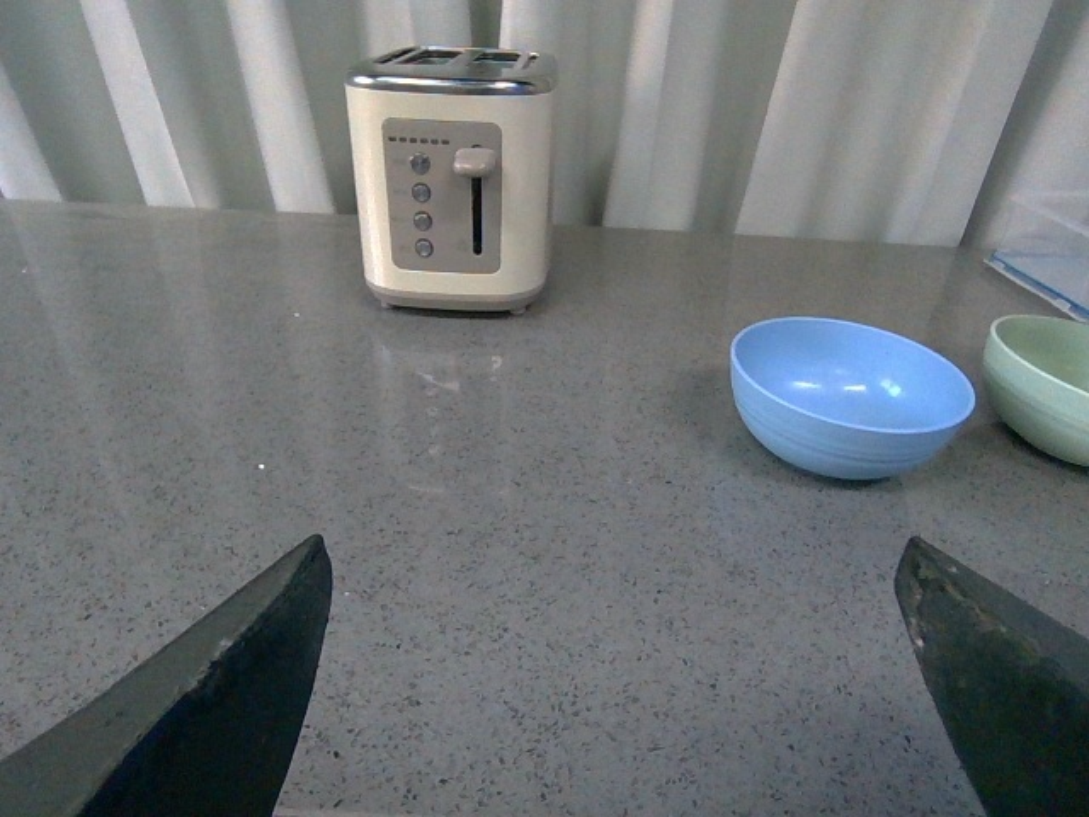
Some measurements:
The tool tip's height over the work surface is 6.4 inches.
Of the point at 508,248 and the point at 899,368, the point at 899,368 is lower.
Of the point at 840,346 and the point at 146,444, the point at 840,346 is higher.
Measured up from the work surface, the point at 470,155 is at 5.3 inches.
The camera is 9.2 inches above the work surface.
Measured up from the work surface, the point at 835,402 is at 0.6 inches.
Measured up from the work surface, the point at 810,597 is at 0.0 inches.
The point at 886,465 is 1.2 inches above the work surface.
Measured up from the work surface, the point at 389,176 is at 4.5 inches.
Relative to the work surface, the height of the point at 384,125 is 5.9 inches.
